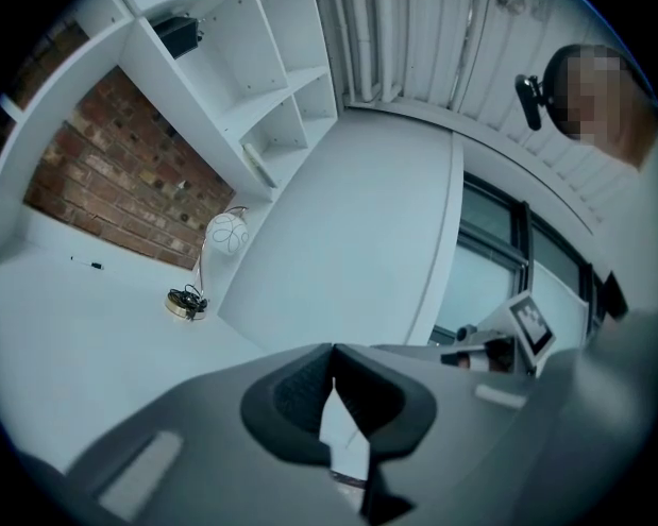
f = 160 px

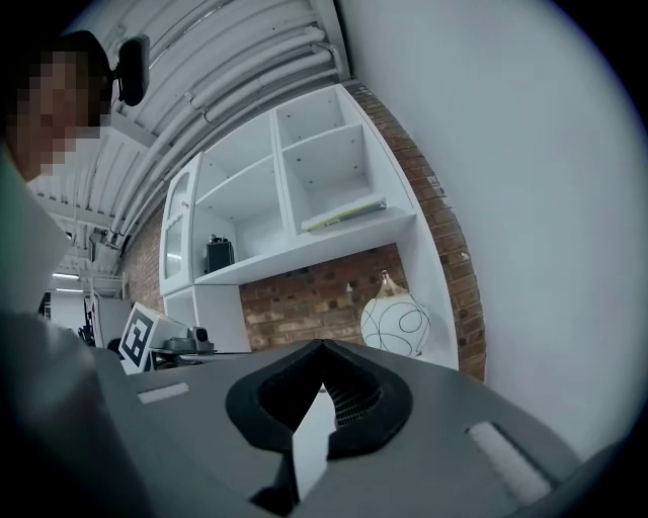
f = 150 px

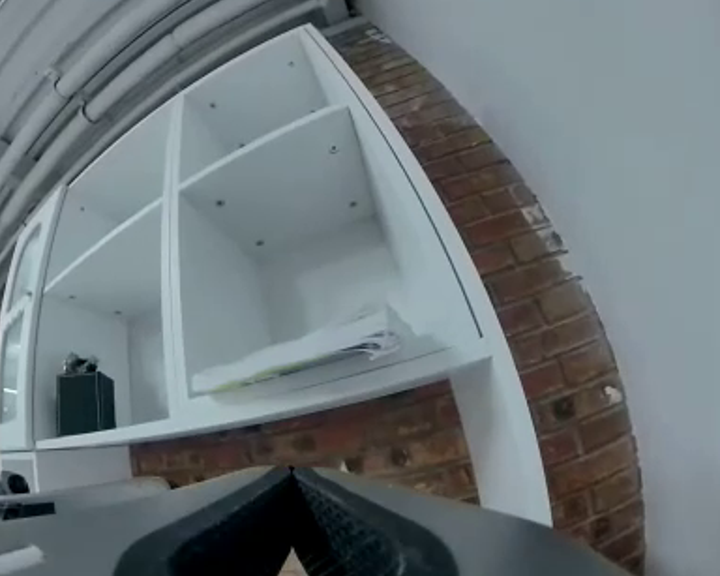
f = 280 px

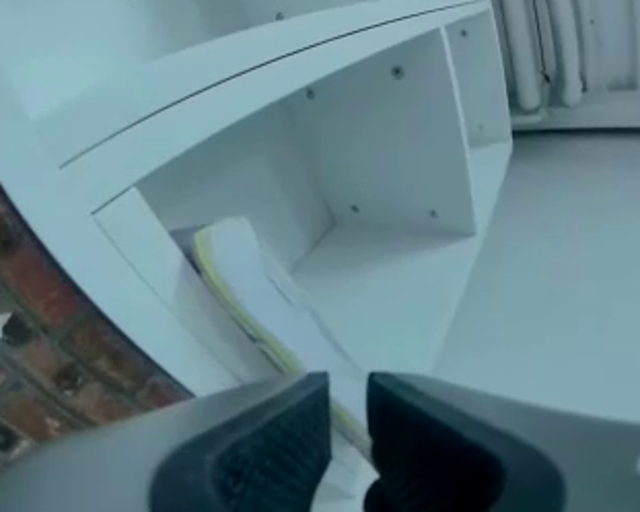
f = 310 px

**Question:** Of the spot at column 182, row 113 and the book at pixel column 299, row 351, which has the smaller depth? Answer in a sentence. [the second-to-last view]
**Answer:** Measured from the camera, the closer of the spot at column 182, row 113 and the book at pixel column 299, row 351 is the book at pixel column 299, row 351.

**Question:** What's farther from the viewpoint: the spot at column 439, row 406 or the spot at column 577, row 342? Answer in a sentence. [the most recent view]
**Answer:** For the spot at column 439, row 406 versus the spot at column 577, row 342, the deeper object is the spot at column 577, row 342.

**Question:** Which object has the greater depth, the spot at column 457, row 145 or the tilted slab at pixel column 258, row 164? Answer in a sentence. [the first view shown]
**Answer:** Ranking the spot at column 457, row 145 and the tilted slab at pixel column 258, row 164 by depth, the farther comes out as the spot at column 457, row 145.

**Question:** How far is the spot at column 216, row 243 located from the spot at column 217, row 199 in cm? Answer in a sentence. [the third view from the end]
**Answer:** The segment joining the spot at column 216, row 243 and the spot at column 217, row 199 has a length of 18.9 centimeters.

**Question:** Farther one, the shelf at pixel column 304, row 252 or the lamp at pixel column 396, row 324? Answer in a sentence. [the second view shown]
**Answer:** Of the shelf at pixel column 304, row 252 and the lamp at pixel column 396, row 324, the one with the larger depth is the shelf.

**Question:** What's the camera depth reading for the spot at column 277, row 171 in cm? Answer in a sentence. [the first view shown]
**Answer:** From the lens, the spot at column 277, row 171 is about 64.9 centimeters away.

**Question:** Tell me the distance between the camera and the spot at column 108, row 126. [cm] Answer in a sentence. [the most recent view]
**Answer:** The spot at column 108, row 126 has a depth from the camera of 7.7 centimeters.

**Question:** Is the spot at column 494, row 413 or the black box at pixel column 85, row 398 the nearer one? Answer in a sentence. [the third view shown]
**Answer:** Of the two, the spot at column 494, row 413 and the black box at pixel column 85, row 398, the one nearest the camera is the spot at column 494, row 413.

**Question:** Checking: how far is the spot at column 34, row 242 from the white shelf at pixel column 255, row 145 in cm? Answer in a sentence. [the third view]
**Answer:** Measured point to point, the spot at column 34, row 242 and the white shelf at pixel column 255, row 145 are 69.2 centimeters apart.

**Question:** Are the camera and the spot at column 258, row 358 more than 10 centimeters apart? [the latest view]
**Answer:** Yes

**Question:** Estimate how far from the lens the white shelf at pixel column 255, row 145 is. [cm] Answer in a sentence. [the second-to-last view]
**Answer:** Seen from the camera, the white shelf at pixel column 255, row 145 lies at a depth of 34.4 centimeters.

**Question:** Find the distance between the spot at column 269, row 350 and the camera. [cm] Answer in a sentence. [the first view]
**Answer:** The spot at column 269, row 350 lies at roughly 76.1 centimeters from the camera.

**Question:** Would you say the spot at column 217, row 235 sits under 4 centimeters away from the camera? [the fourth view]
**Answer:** No

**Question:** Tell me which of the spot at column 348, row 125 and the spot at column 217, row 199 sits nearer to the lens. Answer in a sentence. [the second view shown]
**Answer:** Comparing how far the spot at column 348, row 125 and the spot at column 217, row 199 are from the camera, the nearer is the spot at column 348, row 125.

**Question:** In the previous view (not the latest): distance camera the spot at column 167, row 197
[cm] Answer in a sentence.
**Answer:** The depth at the spot at column 167, row 197 is 34.9 centimeters.

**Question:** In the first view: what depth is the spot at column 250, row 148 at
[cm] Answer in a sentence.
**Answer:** The spot at column 250, row 148 is at a depth of 39.6 centimeters.

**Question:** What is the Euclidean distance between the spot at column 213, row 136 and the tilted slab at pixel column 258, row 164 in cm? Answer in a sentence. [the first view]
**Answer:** From the spot at column 213, row 136 to the tilted slab at pixel column 258, row 164 it is 16.4 centimeters.

